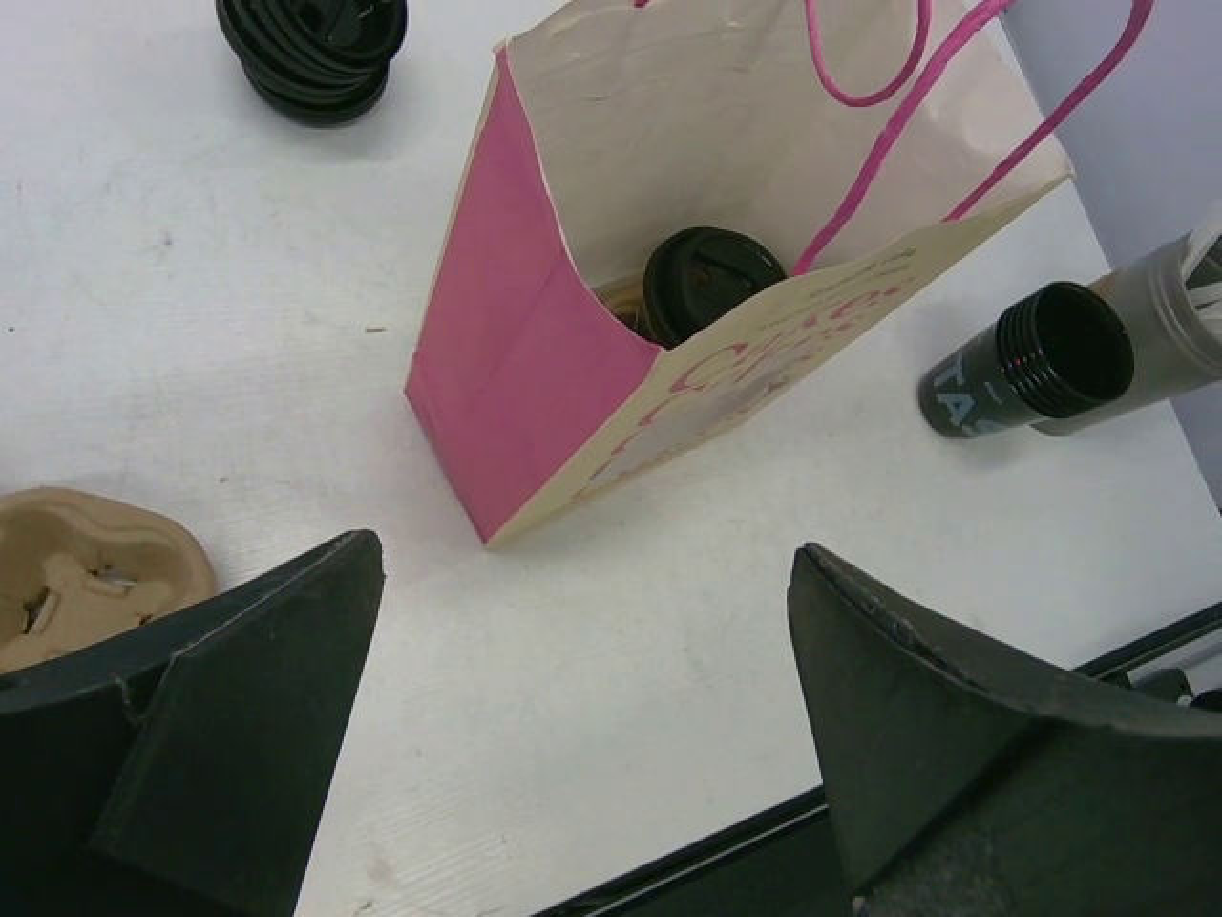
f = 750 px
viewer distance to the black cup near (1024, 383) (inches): 19.6
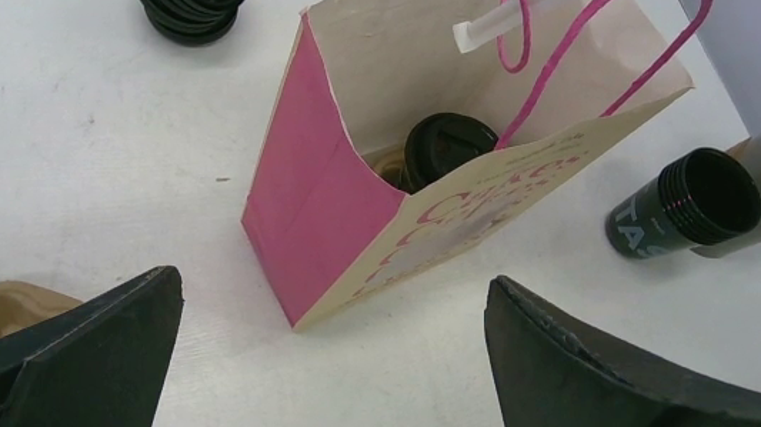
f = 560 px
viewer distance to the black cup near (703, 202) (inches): 21.8
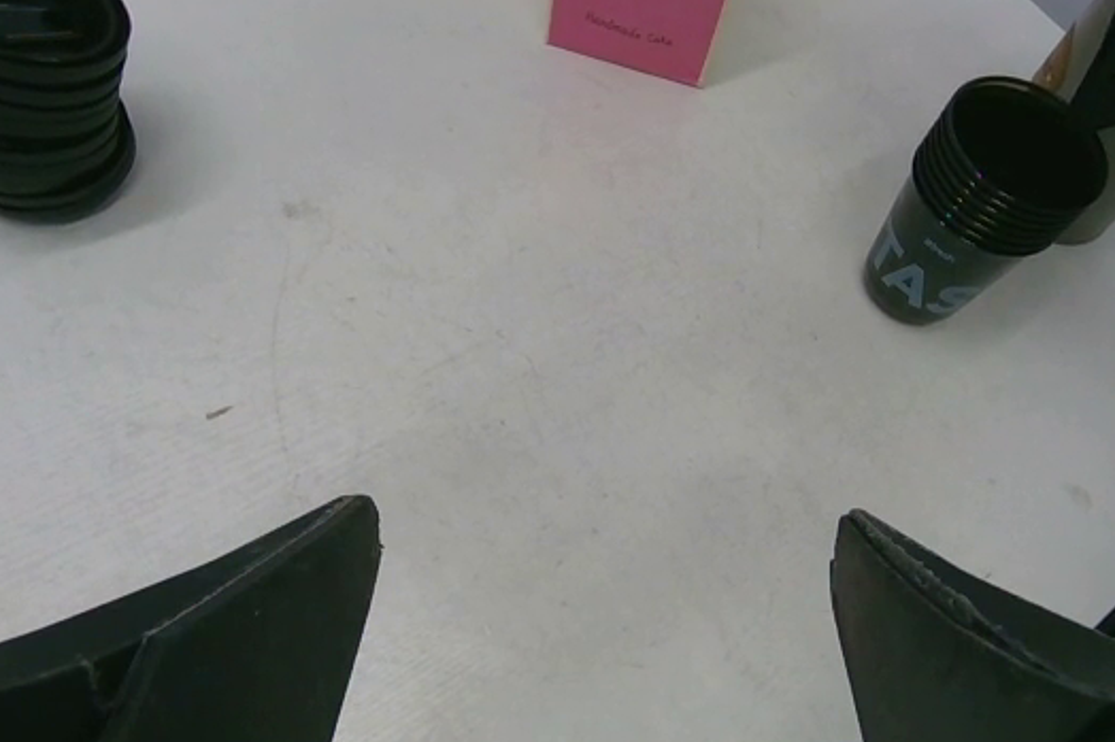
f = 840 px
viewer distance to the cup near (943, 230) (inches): 17.1
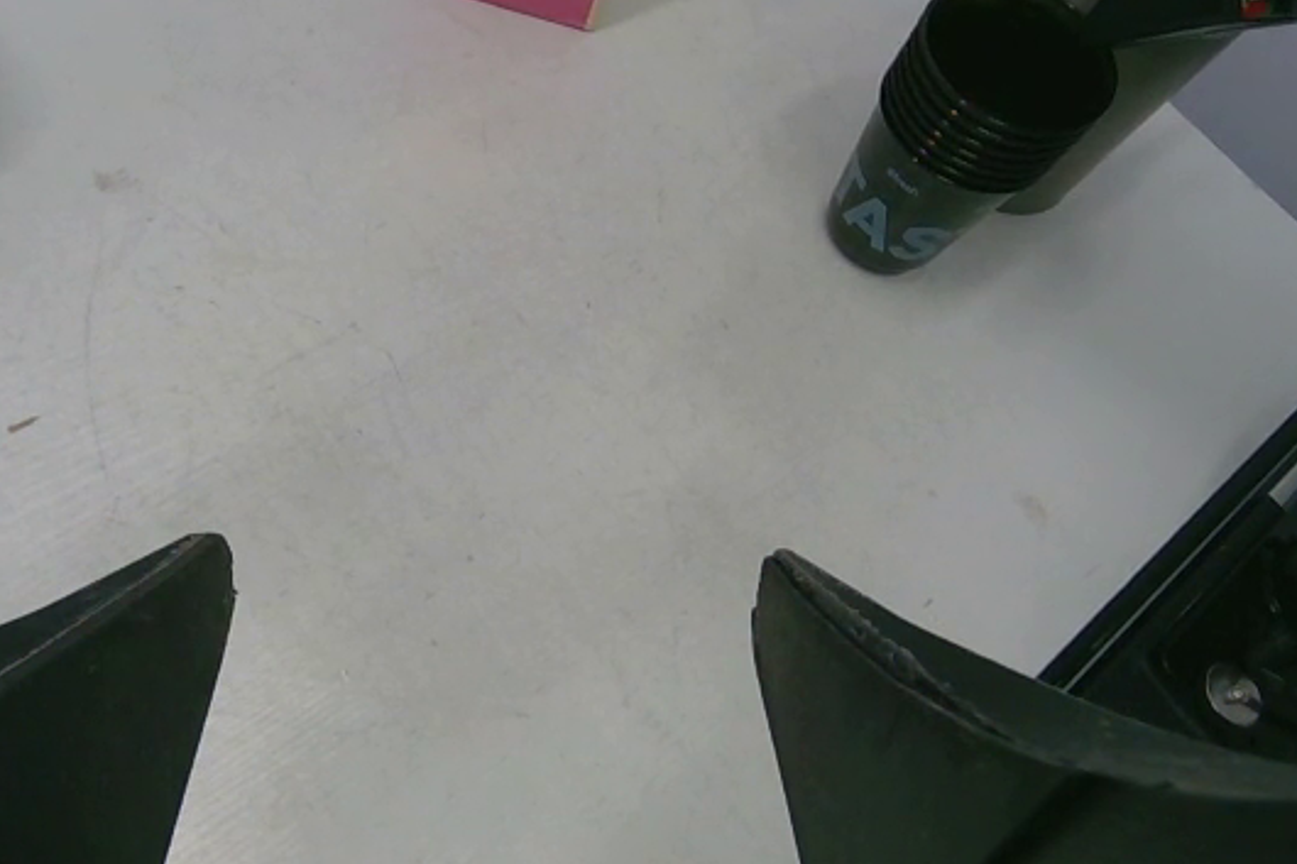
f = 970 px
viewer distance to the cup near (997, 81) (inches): 17.9
